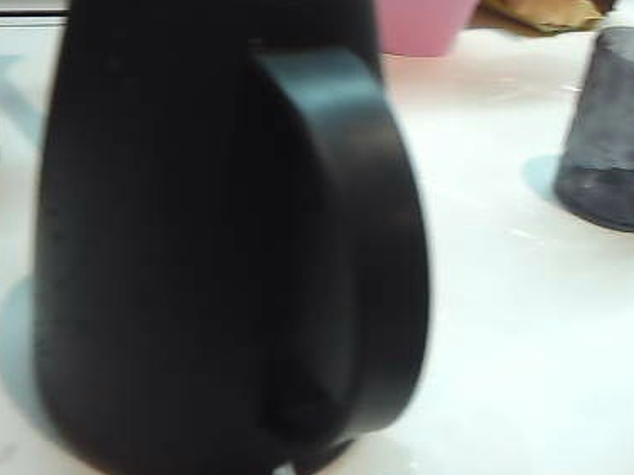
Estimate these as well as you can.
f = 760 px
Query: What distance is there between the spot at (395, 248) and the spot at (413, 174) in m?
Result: 0.019
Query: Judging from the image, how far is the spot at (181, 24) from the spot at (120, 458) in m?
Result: 0.141
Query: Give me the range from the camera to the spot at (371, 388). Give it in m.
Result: 0.185
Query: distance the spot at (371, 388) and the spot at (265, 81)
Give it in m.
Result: 0.079
